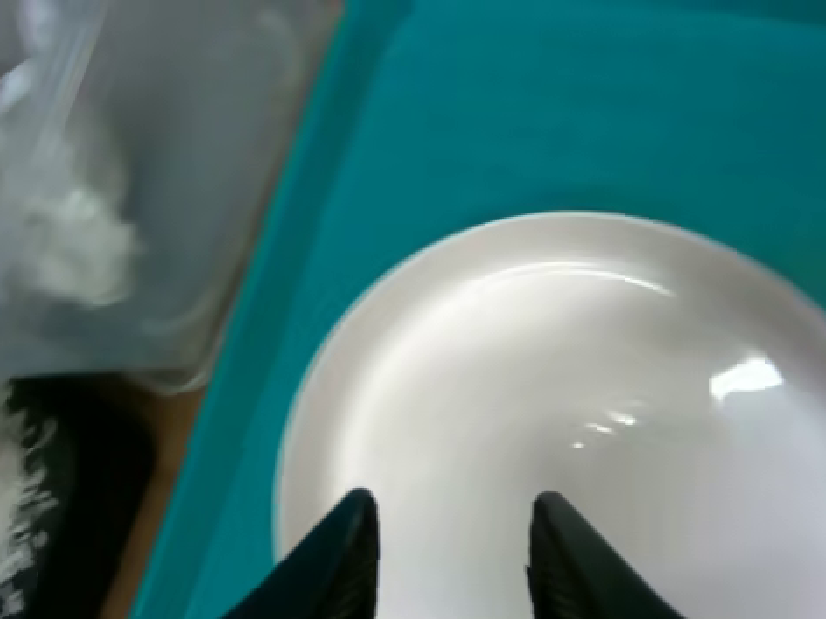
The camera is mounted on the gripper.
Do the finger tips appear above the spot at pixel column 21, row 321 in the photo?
No.
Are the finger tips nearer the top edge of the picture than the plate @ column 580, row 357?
No.
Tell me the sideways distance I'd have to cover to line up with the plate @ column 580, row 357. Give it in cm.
Right 4.1cm.
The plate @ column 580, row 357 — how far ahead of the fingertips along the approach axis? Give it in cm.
About 8.9cm.
